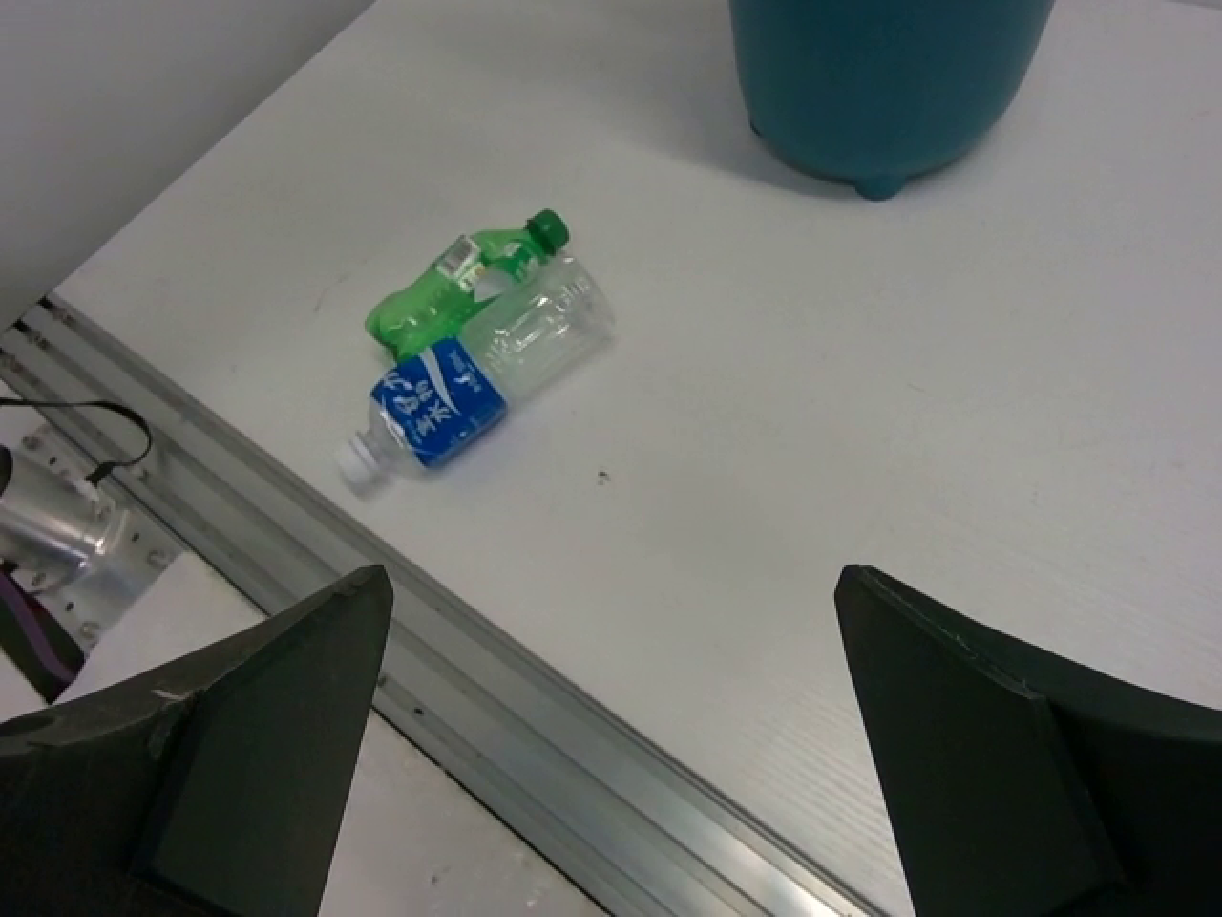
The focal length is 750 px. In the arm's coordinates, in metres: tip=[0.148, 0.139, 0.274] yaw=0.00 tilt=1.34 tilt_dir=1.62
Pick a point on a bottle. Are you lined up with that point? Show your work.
Bottle: at (485, 262)
Spot straight below the gripper: (719, 757)
Gap right in the picture ≈ -0.134 m
Gap up in the picture ≈ 0.317 m
Picture right, in the arm's axes = (cos(yaw), sin(yaw)) = (cos(0.00), sin(0.00)) = (1.000, 0.000)
Picture up, in the arm's axes = (-sin(yaw), cos(yaw)) = (0.000, 1.000)
Move = gap right · picture right + gap up · picture up = -0.134 · (1.000, 0.000) + 0.317 · (0.000, 1.000) = (-0.134, 0.317) m
Goal = tip + move = (0.148, 0.139) + (-0.134, 0.317) = (0.014, 0.456) m
Distance to move = √((-0.134)² + 0.317²) = 0.344 m
Lined up (within 0.02 m)? 0.344 ≥ 0.02, so no
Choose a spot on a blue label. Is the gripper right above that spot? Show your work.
Blue label: at (443, 402)
Spot straight below the gripper: (719, 757)
Gap right in the picture ≈ -0.155 m
Gap up in the picture ≈ 0.209 m
Picture right, in the arm's axes = (cos(yaw), sin(yaw)) = (cos(0.00), sin(0.00)) = (1.000, 0.000)
Picture up, in the arm's axes = (-sin(yaw), cos(yaw)) = (0.000, 1.000)
Move = gap right · picture right + gap up · picture up = -0.155 · (1.000, 0.000) + 0.209 · (0.000, 1.000) = (-0.155, 0.209) m
Goal = tip + move = (0.148, 0.139) + (-0.155, 0.209) = (-0.007, 0.348) m
Distance to move = √((-0.155)² + 0.209²) = 0.260 m
Lined up (within 0.02 m)? 0.260 ≥ 0.02, so no
